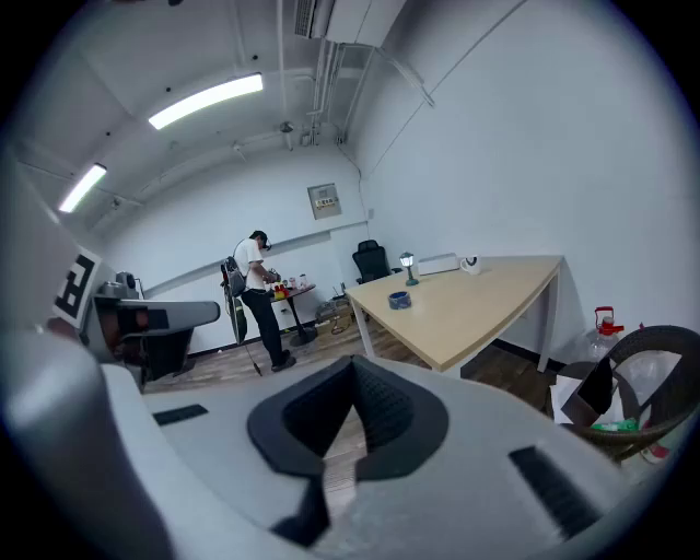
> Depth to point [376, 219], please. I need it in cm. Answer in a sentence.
The range from the camera to point [376, 219] is 257.7 cm.
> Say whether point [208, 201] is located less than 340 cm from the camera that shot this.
yes
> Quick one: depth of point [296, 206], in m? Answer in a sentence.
In camera coordinates, point [296, 206] has a depth of 2.443 m.
